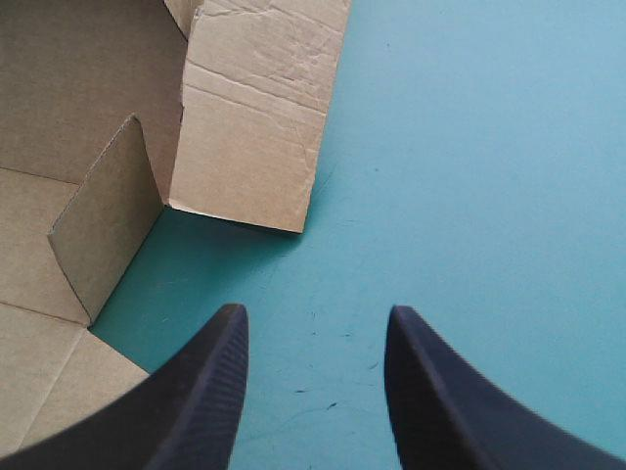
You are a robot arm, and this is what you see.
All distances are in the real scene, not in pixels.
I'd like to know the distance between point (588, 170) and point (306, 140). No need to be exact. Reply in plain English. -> About 232 millimeters apart.
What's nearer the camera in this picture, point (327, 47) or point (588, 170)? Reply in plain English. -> Point (327, 47) sits closer.
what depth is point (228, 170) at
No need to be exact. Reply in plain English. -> The depth is 283 millimeters.
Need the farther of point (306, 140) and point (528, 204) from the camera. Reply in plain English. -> Looks like point (528, 204).
